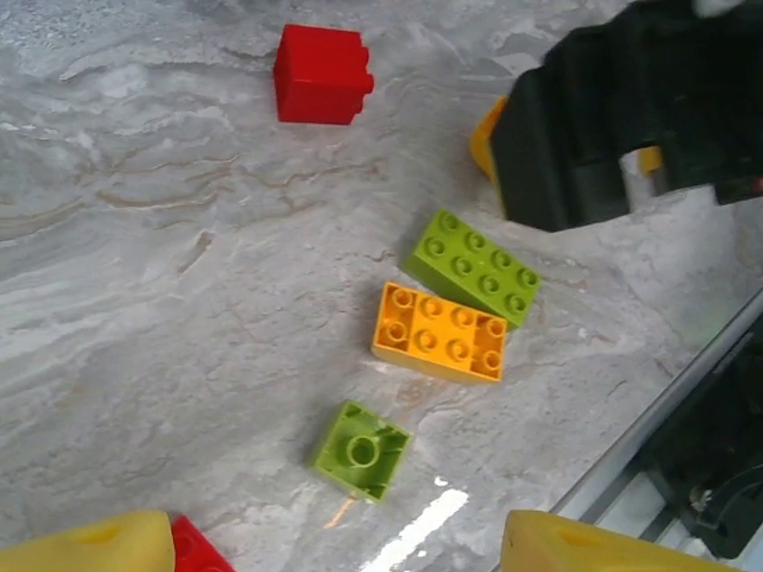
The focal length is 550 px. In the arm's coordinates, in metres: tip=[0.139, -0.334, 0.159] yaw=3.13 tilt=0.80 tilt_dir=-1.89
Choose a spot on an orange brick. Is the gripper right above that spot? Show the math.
Orange brick: at (435, 335)
Where the gripper would land: (234, 523)
Gap right in the picture ~ 0.083 m
Gap up in the picture ~ 0.080 m
Picture right, in the arm's axes = (cos(yaw), sin(yaw)) = (cos(3.13), sin(3.13)) = (-1.000, 0.012)
Picture up, in the arm's axes = (-sin(yaw), cos(yaw)) = (-0.012, -1.000)
Move = gap right * picture right + gap up * picture up = 0.083 * (-1.000, 0.012) + 0.080 * (-0.012, -1.000) = (-0.084, -0.079) m
New position = tip + move = (0.139, -0.334) + (-0.084, -0.079) = (0.055, -0.413) m
Distance to move = sqrt((-0.084)**2 + (-0.079)**2) = 0.115 m
Lined up (within 0.02 m)? 0.115 >= 0.02, so no
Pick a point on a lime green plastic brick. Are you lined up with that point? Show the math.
Lime green plastic brick: at (469, 271)
Where the gripper would land: (234, 523)
Gap right in the picture ~ 0.103 m
Gap up in the picture ~ 0.113 m
Picture right, in the arm's axes = (cos(yaw), sin(yaw)) = (cos(3.13), sin(3.13)) = (-1.000, 0.012)
Picture up, in the arm's axes = (-sin(yaw), cos(yaw)) = (-0.012, -1.000)
Move = gap right * picture right + gap up * picture up = 0.103 * (-1.000, 0.012) + 0.113 * (-0.012, -1.000) = (-0.104, -0.112) m
New position = tip + move = (0.139, -0.334) + (-0.104, -0.112) = (0.035, -0.446) m
Distance to move = sqrt((-0.104)**2 + (-0.112)**2) = 0.153 m
Lined up (within 0.02 m)? 0.153 >= 0.02, so no
